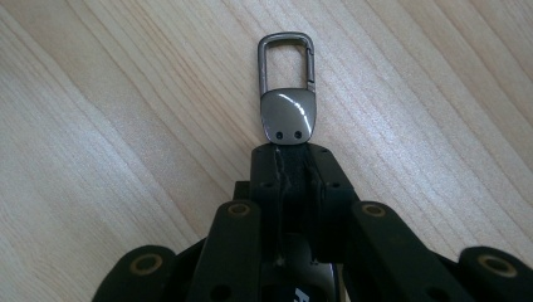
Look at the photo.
Q1. Please work out how wide the small grey metal keychain clip near 287,103 is. Report lengths in cm.
A1. 2.0

Q2. Range to the small grey metal keychain clip near 287,103, in cm?
A2. 8.3

